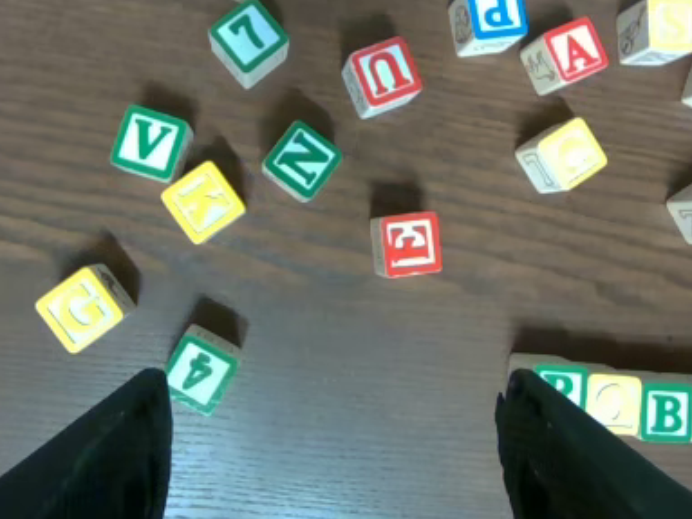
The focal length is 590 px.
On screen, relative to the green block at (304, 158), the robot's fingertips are lower.
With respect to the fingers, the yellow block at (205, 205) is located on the left.
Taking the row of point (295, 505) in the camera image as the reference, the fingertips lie above it.
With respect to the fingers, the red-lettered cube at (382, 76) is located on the right.
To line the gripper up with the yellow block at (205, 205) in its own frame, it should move 6 cm to the left and 6 cm down.
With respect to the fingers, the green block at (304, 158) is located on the left.
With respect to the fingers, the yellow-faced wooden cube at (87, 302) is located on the left.
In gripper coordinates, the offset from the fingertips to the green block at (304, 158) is 1 cm to the left, 4 cm down and 20 cm forward.
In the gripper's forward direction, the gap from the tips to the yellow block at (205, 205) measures 18 cm.
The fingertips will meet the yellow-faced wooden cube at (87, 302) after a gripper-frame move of 11 cm to the left, 9 cm down and 15 cm forward.
